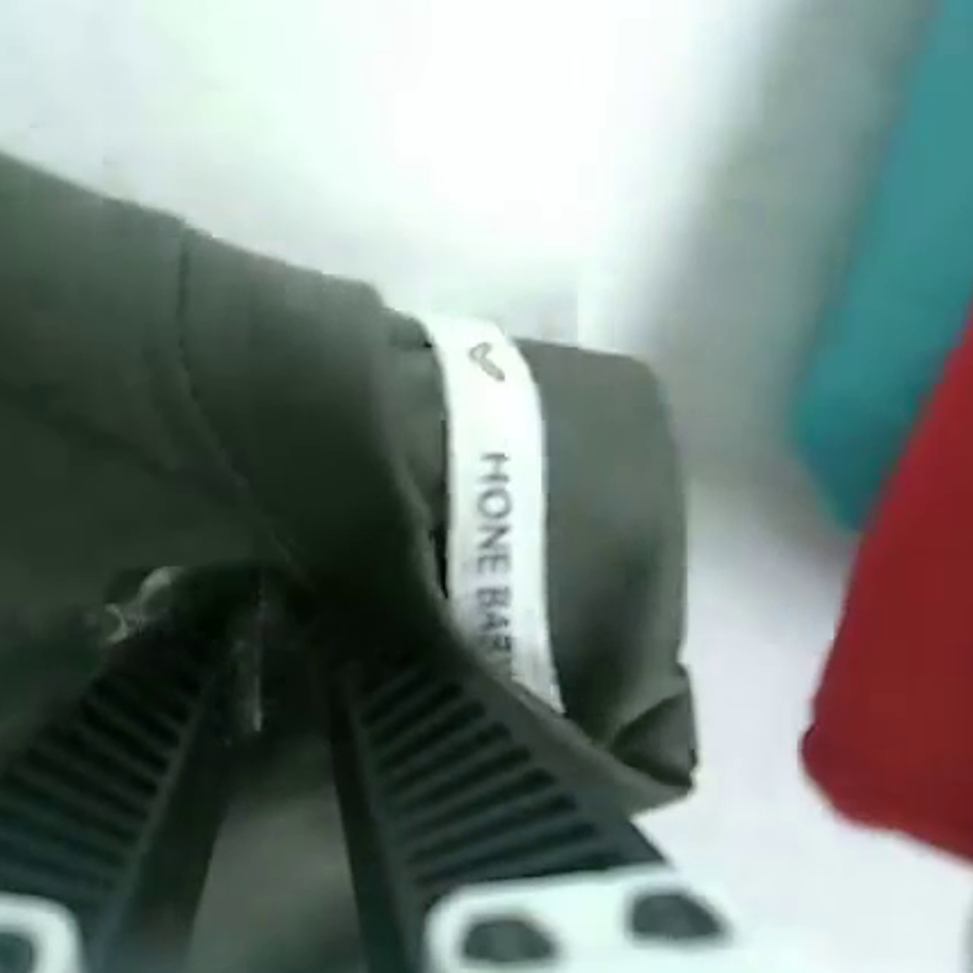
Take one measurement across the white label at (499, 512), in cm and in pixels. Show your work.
Actual span ~ 1.1 cm
Endpoints: (448, 518), (546, 508)
Span in the image = sqrt((546 - 448)**2 + (518 - 508)**2) = 99 px
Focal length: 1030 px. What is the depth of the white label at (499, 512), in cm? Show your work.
Distance from the camera = focal length * actual span / span in the image = 1030 * 1.1 / 99 = 11.4 cm
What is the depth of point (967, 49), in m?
0.100
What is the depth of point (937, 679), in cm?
9.0
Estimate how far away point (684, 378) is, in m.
0.124
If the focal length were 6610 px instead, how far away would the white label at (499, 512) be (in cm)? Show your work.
Distance from the camera = focal length * actual span / span in the image = 6610 * 1.1 / 99 = 73.4 cm
